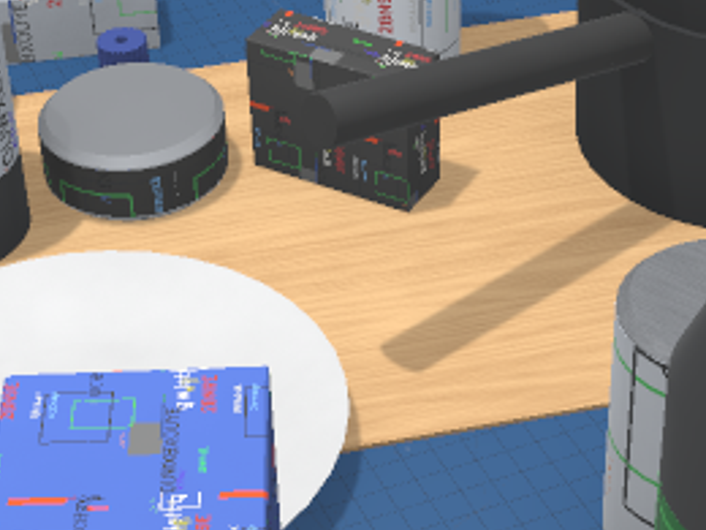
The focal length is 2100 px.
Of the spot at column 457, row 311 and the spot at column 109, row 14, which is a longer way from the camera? the spot at column 109, row 14
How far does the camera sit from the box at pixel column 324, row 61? around 91.2 cm
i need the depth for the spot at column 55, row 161 around 93.2 cm
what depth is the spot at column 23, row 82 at around 103.8 cm
